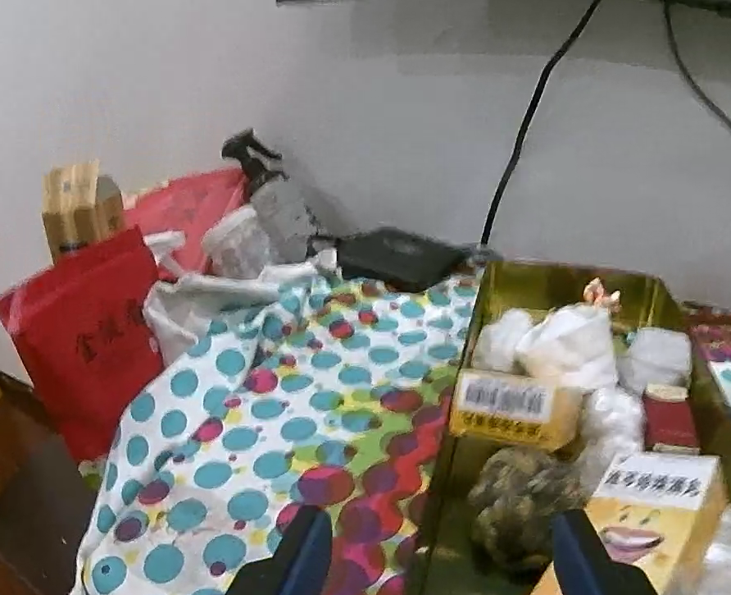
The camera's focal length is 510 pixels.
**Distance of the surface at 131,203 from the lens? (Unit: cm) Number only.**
63

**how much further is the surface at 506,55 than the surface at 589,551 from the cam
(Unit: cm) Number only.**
38

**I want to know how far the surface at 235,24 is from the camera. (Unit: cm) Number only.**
58

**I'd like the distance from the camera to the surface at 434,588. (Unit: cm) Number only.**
20

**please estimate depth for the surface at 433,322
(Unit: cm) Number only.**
44

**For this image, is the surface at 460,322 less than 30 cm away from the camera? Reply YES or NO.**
NO.

